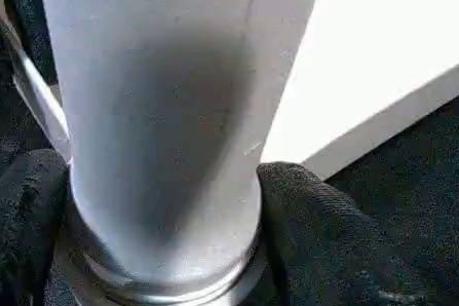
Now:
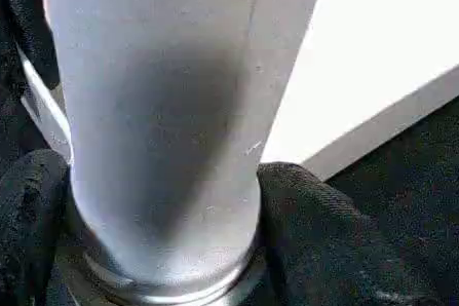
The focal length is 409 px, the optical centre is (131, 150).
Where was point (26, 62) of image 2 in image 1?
[26, 60]
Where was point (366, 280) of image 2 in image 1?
on the gripper
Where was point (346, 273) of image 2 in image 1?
on the gripper
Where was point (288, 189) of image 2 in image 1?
on the gripper
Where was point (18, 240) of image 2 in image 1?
on the gripper
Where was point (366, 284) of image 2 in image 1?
on the gripper
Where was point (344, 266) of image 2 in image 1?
on the gripper
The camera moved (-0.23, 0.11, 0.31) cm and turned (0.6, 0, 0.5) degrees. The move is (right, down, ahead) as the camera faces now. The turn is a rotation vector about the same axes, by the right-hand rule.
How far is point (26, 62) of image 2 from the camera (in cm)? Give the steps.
Same point in image 1: (26, 60)
Lens distortion: small
With the camera's turn undone = (26, 60) rotated by (-0.6, 0, -0.5) degrees = (25, 65)
Parallax in y = 65 - 62 = 3 px, too small to triangulate
Depth by eye: about 15.6 cm
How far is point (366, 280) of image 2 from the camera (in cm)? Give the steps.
Same point in image 1: it moves with the camera, so can't triangulate
Depth by eye: about 6.2 cm
